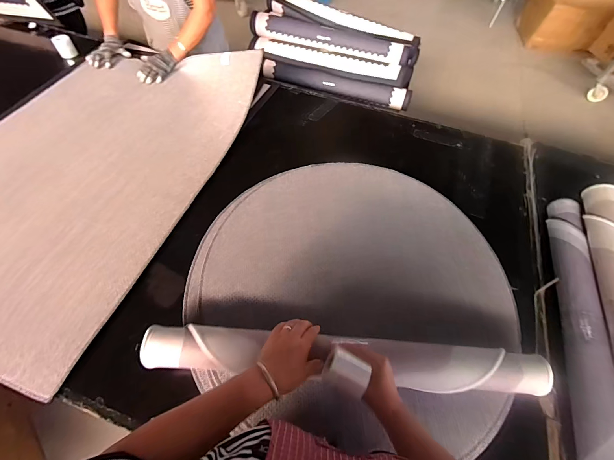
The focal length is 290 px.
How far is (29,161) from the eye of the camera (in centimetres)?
95.5

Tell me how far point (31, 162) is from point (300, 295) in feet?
3.28

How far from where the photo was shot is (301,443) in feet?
1.15

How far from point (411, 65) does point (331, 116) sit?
2.639 feet

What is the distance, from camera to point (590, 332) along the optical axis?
66.3 centimetres

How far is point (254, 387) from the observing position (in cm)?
43.6

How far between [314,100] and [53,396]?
1.19 m

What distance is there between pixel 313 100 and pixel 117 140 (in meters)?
0.74

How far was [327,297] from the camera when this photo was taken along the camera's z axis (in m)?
0.71

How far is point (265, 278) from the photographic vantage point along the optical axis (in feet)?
2.36

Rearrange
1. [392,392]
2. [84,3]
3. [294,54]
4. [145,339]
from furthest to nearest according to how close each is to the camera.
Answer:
[84,3] > [294,54] > [145,339] > [392,392]

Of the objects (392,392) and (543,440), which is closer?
(392,392)

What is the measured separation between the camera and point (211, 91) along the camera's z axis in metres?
1.11

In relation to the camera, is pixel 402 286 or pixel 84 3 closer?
pixel 402 286

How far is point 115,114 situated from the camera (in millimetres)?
1066

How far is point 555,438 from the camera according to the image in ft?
1.98

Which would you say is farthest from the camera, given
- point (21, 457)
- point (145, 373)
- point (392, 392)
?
point (21, 457)

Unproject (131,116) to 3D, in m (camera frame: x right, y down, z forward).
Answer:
(-0.649, -0.421, 1.073)

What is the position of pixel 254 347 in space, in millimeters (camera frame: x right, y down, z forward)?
(-102, 227, 558)

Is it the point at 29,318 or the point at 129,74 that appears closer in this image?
the point at 29,318

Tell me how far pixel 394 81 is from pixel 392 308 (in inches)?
44.87

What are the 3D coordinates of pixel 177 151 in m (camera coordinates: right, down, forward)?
(-0.435, -0.265, 0.973)

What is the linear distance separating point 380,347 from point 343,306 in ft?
0.47
